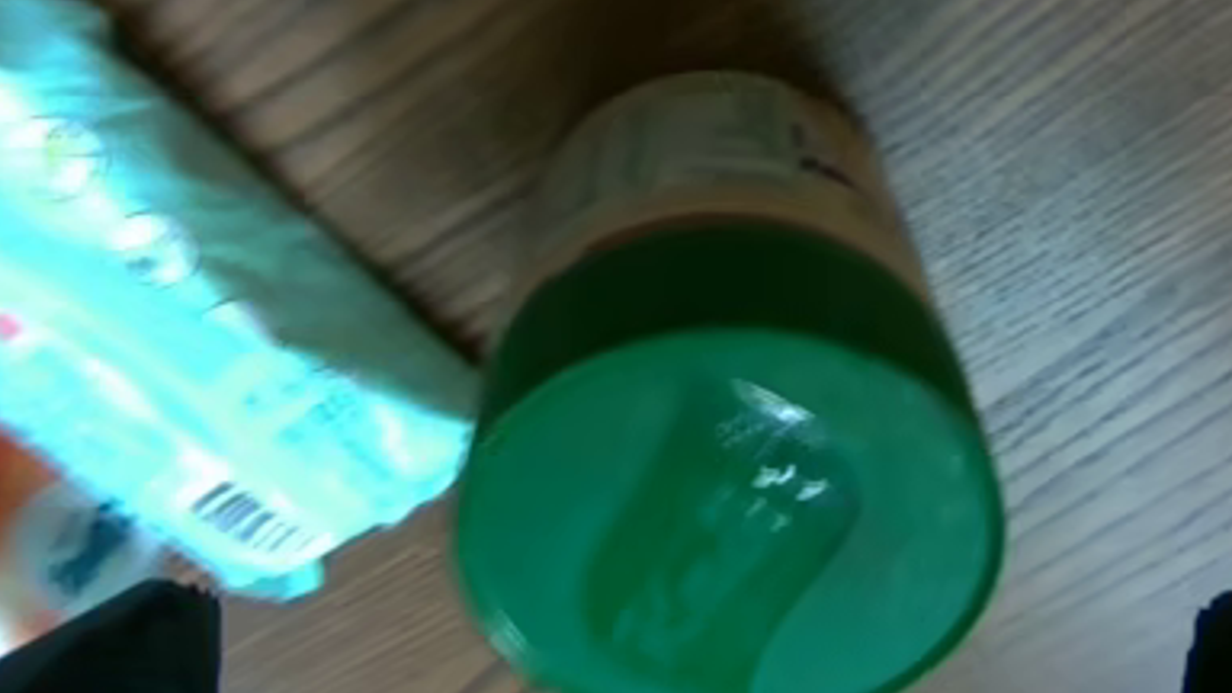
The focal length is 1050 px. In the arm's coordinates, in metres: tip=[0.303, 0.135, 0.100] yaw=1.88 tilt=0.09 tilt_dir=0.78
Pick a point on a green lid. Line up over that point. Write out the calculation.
Green lid: pixel (733, 498)
Spot straight below the gripper: (698, 465)
Gap right in the picture ≈ 0.004 m
Gap up in the picture ≈ -0.004 m
Picture right, in the arm's axes = (cos(yaw), sin(yaw)) = (cos(1.88), sin(1.88)) = (-0.304, 0.953)
Picture up, in the arm's axes = (-sin(yaw), cos(yaw)) = (-0.953, -0.304)
Move = gap right × picture right + gap up × picture up = 0.004 × (-0.304, 0.953) + (-0.004) × (-0.953, -0.304) = (0.003, 0.005) m
New position = tip + move = (0.303, 0.135) + (0.003, 0.005) = (0.306, 0.140) m
Distance to move = √(0.003² + 0.005²) = 0.006 m
Already lined up (within 0.02 m)? 0.006 < 0.02, so yes
